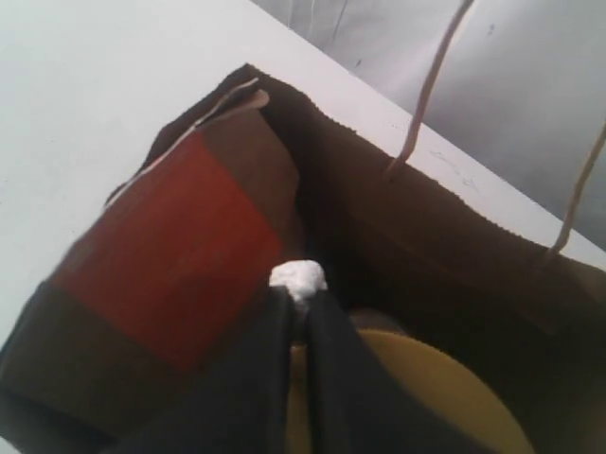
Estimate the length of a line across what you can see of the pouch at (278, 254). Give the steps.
Actual size ≈ 18.6 cm
Edges: (71, 248), (591, 265)
Size in the image = √((591 - 71)² + (265 - 248)²) = 520 px
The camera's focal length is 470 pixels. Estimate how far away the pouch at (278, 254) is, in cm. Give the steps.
Distance = focal length × actual size / size in the image = 470 × 18.6 / 520 = 16.8 cm
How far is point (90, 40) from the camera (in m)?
0.535
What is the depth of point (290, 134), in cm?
19.6
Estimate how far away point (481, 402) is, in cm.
12.6
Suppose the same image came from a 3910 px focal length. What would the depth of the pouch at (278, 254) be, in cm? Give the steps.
Distance = focal length × actual size / size in the image = 3910 × 18.6 / 520 = 139.9 cm
